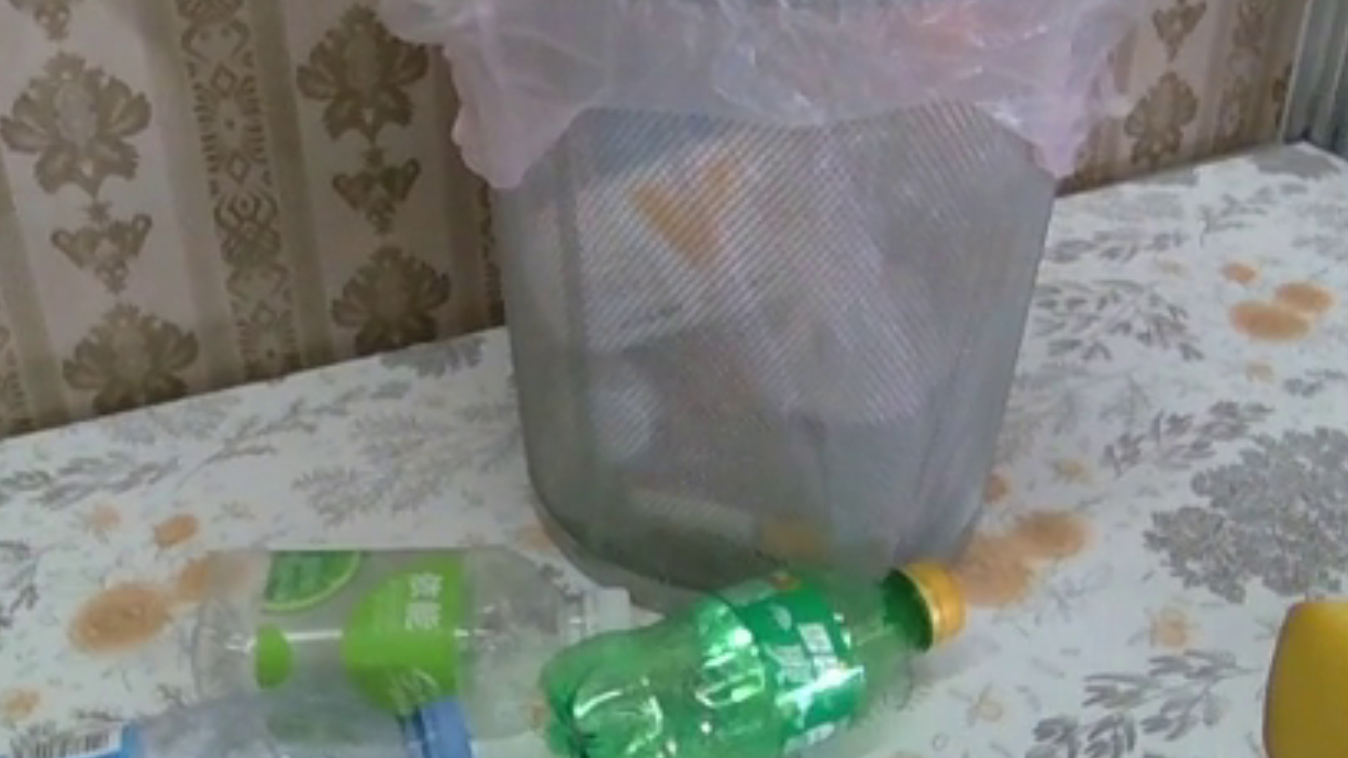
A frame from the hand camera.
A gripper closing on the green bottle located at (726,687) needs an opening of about 2.3 inches.
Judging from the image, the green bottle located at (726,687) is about 6.5 inches long.
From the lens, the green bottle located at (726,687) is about 17.2 inches away.
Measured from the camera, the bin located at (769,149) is 16.2 inches away.
